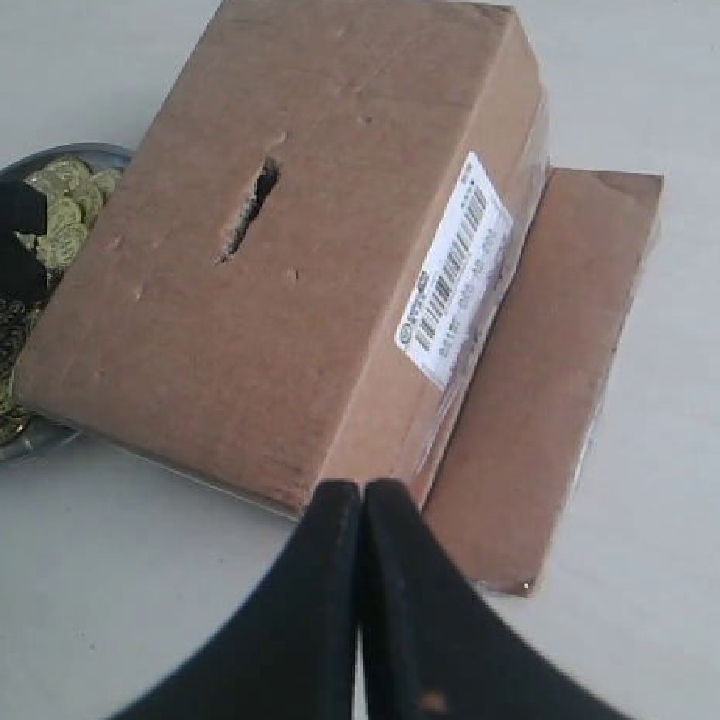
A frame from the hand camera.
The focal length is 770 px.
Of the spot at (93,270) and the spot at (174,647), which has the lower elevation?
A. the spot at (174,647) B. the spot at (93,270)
A
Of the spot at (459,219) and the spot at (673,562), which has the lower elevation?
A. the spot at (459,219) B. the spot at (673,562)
B
